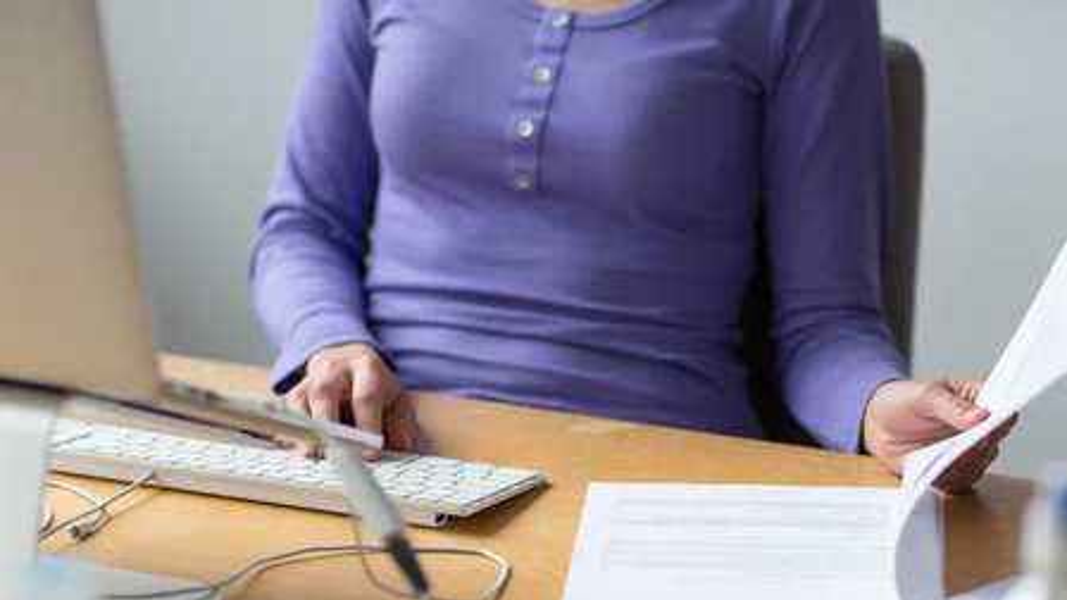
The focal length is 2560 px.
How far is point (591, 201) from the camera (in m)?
1.706
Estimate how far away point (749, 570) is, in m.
1.318
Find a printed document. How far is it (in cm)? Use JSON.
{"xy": [796, 527], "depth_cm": 138.3}
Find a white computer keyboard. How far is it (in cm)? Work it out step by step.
Location: (279, 472)
Opposite edges: (51, 448), (541, 482)
Size in the image = √((541 - 51)² + (482 - 448)²) = 491 px
Actual size ≈ 27.5 cm
Depth = focal length × actual size / size in the image = 2560 × 27.5 / 491 = 143.4 cm
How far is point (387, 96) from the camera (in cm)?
172.2
